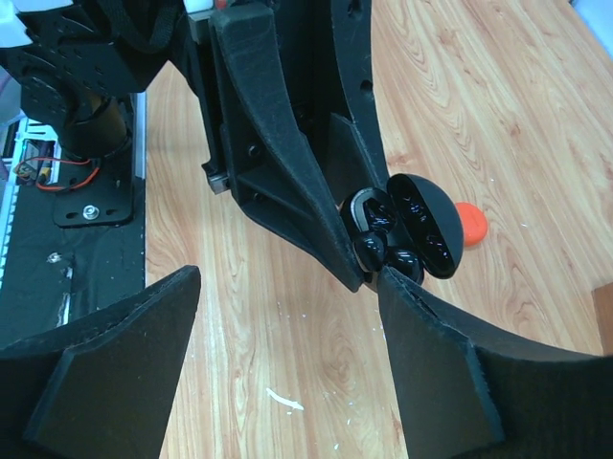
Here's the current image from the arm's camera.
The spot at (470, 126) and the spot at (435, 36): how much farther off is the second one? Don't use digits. three inches
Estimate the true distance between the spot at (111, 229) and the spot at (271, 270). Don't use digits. six inches
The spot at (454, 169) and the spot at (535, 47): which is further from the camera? the spot at (535, 47)
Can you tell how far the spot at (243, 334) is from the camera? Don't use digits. thirteen inches
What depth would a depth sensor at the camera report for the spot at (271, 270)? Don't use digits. fourteen inches
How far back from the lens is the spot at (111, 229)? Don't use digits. fourteen inches
